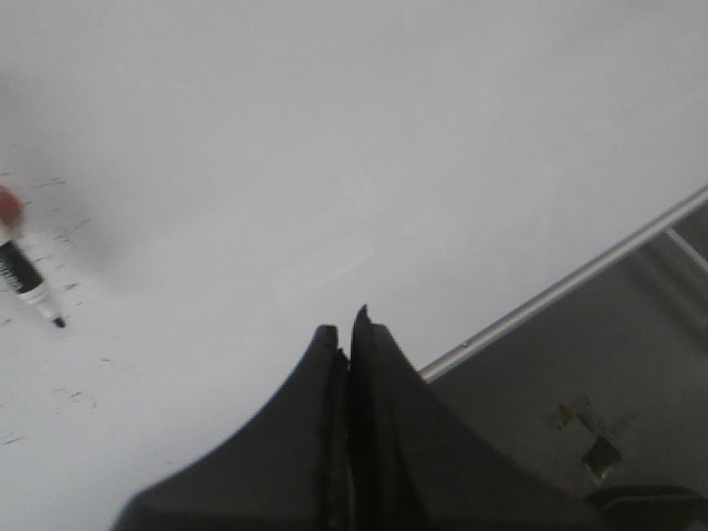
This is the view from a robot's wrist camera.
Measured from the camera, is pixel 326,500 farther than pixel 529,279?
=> no
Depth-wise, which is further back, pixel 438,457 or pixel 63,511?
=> The farther one is pixel 63,511.
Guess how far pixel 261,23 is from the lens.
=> That's 0.304 metres.
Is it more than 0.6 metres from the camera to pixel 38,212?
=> no
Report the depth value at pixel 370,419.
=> Approximately 0.092 metres.
